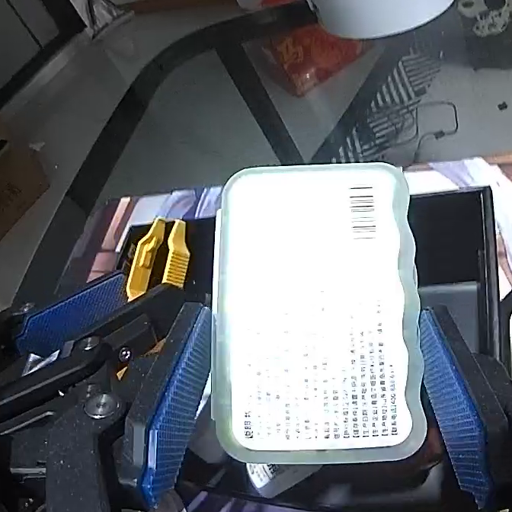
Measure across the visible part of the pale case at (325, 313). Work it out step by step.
Real size ~ 5.1 cm
Opposite edges: (213, 320), (420, 309)
Size in the image = sqrt((420 - 213)**2 + (320 - 309)**2) = 207 px
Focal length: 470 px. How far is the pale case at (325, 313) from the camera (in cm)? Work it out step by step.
Depth = focal length * real size / size in the image = 470 * 5.1 / 207 = 11.6 cm
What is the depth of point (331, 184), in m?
0.124
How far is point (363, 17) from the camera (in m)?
0.396
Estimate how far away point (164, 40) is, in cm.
180.1
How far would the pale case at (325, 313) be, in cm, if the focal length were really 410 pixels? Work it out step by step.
Depth = focal length * real size / size in the image = 410 * 5.1 / 207 = 10.1 cm
